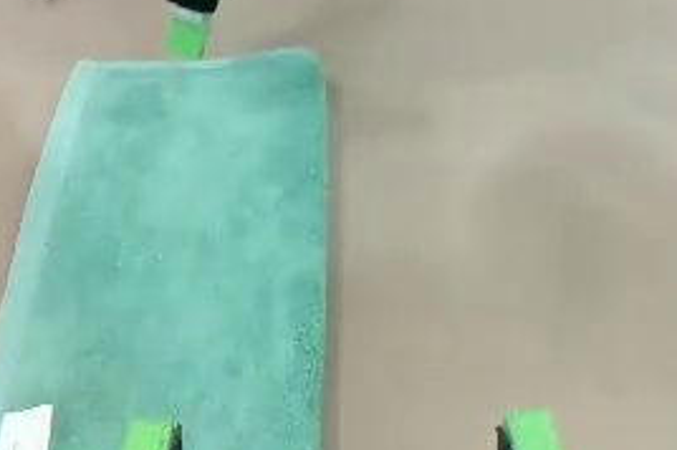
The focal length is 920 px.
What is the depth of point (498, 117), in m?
0.593
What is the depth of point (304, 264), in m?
0.502
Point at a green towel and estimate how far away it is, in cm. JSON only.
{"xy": [167, 284], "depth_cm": 49.0}
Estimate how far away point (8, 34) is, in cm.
63.2
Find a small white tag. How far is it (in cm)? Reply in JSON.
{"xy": [26, 431], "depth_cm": 42.4}
